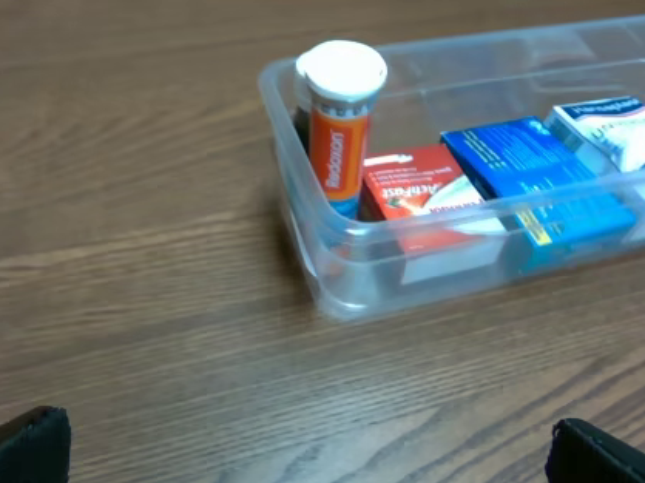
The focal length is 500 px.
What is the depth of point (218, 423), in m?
0.26
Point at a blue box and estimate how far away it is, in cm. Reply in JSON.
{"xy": [513, 158], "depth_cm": 34.1}
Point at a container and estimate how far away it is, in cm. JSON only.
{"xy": [479, 79], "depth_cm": 33.1}
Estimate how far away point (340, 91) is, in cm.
20.2
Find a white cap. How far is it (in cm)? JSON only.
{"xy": [344, 67], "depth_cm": 20.8}
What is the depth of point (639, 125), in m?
0.35
